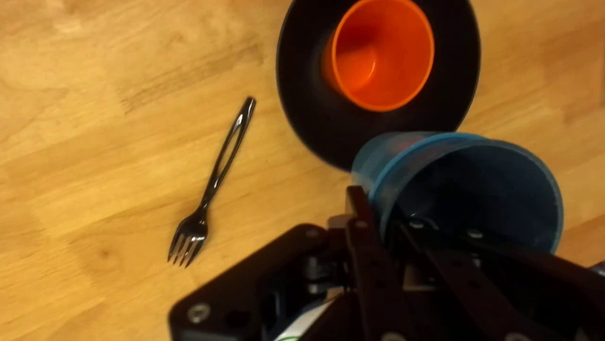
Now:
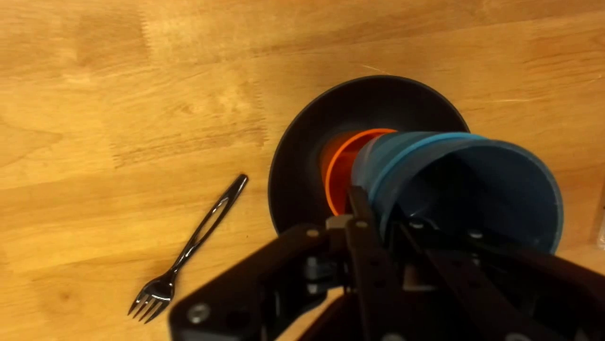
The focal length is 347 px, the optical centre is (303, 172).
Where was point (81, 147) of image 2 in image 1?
[88, 97]
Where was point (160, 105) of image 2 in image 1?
[155, 40]
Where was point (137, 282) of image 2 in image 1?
[170, 226]
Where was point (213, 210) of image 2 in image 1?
[228, 140]
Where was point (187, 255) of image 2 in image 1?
[212, 190]
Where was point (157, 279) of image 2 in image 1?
[187, 219]
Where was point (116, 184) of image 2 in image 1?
[129, 130]
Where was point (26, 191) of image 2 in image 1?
[44, 152]
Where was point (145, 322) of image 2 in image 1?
[186, 266]
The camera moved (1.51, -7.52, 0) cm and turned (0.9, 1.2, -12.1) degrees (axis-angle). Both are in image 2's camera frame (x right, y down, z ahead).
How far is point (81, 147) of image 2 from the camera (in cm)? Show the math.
In image 1: (88, 97)
Lens distortion: small
With the camera's turn undone = (88, 97) rotated by (-0.9, -1.2, 12.1) degrees = (99, 57)
Disparity in y = 57 - 147 = -90 px
Pixels from centre = 57 - 172 = -115 px
Depth = (focal length * move down - pixels from centre * move ahead) / disparity = (347 * (-7.52) - (-115) * 0) / (-90) = (-2609.44 - 0) / (-90) = -2609.44 / (-90) = 29.0 cm
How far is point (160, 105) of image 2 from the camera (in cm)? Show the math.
In image 1: (155, 40)
Lens distortion: small
With the camera's turn undone = (155, 40) rotated by (-0.9, -1.2, 12.1) degrees = (178, 16)
Disparity in y = 16 - 105 = -89 px
Pixels from centre = 16 - 172 = -156 px
Depth = (focal length * move down - pixels from centre * move ahead) / disparity = (347 * (-7.52) - (-156) * 0) / (-89) = (-2609.44 - 0) / (-89) = -2609.44 / (-89) = 29.3 cm
